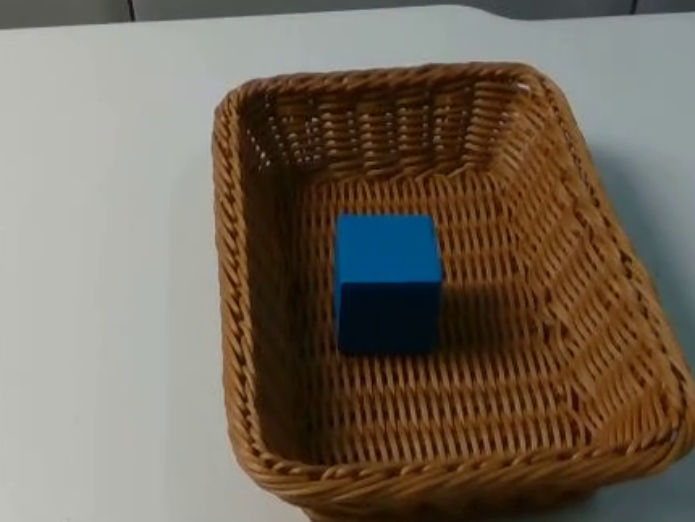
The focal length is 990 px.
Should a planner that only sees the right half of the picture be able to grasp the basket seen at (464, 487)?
yes
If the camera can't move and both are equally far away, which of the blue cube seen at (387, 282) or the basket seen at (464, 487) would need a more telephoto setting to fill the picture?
the blue cube
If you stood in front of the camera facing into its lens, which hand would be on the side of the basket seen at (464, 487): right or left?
left
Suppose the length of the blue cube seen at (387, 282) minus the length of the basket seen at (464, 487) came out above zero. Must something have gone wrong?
yes
